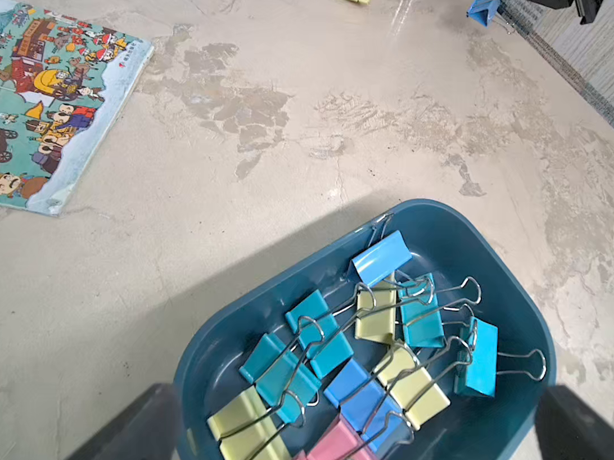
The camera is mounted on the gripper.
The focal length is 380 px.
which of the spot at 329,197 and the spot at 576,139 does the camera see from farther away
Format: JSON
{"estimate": "spot at 576,139"}
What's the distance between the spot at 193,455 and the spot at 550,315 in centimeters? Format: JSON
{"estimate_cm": 32.5}
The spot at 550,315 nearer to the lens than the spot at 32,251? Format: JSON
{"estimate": false}
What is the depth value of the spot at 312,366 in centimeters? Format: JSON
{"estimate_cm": 28.0}
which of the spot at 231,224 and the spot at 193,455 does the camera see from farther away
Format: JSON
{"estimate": "spot at 231,224"}
